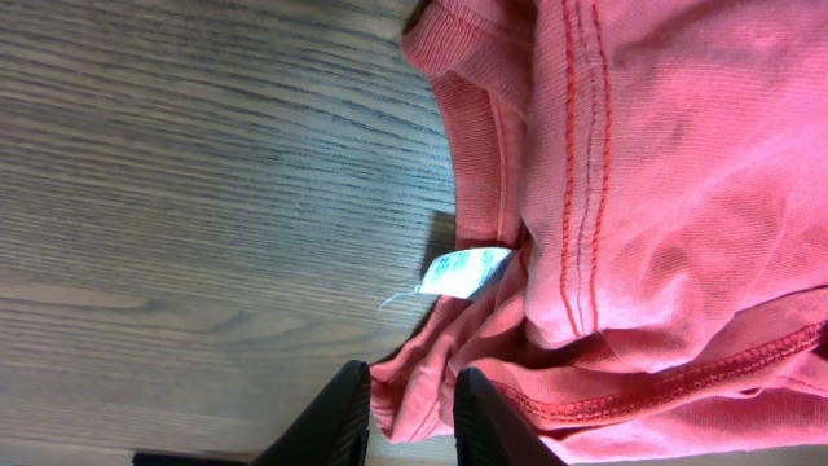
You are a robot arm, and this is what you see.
what sideways move puts the gripper in line with the small white tag? Use a full sentence.
To be in line with the small white tag, the fingertips should slide 2.0 centimeters right.
Please give the horizontal and the vertical move that line up the jaws with the fabric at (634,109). Use a full sentence.
The alignment correction needed for the fabric in the end effector's frame is 4.9 centimeters right and 5.6 centimeters up.
In the approach direction, what's the distance between the fingertips and the fabric? Use a full sentence.
Moving straight along its axis, the tool tip reaches the level of the fabric after 2.5 centimeters.
Along the approach vector, what's the offset from the TCP to the small white tag? Use a full sentence.
The gripper's remaining advance to be level with the small white tag is 6.4 centimeters.
